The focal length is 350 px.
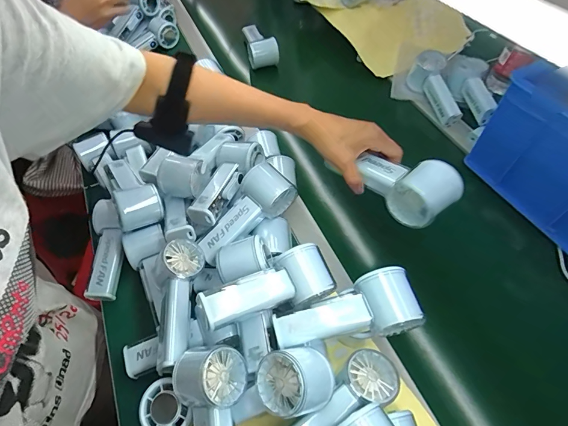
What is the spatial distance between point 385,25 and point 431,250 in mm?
514

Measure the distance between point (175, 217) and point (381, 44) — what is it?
0.681 metres

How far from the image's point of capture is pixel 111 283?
47.0 centimetres

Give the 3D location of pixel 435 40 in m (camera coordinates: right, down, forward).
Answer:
(0.326, -0.378, 0.812)

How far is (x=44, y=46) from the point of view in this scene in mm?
229

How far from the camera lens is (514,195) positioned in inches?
24.31

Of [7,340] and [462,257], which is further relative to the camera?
[462,257]

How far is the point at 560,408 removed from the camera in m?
0.591

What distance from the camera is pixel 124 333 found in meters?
0.447

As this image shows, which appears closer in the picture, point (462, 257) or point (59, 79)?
point (59, 79)

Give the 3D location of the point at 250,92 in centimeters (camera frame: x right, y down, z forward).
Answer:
(-4.1, -13.8, 40.3)

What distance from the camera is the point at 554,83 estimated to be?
1.446 ft

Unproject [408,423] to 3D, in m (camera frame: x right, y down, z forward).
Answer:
(0.124, 0.212, 0.371)

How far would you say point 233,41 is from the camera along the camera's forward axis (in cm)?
156.9

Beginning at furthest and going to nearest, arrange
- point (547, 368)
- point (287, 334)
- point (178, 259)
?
point (547, 368)
point (178, 259)
point (287, 334)

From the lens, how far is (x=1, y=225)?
192mm

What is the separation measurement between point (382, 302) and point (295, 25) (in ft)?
2.867

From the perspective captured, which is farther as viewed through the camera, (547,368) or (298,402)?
(547,368)

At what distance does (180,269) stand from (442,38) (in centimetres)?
74.3

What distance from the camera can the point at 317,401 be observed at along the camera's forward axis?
13.54 inches

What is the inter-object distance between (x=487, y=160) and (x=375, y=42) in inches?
16.07

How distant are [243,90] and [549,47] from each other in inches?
11.90

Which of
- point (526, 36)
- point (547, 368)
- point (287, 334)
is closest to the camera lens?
point (526, 36)
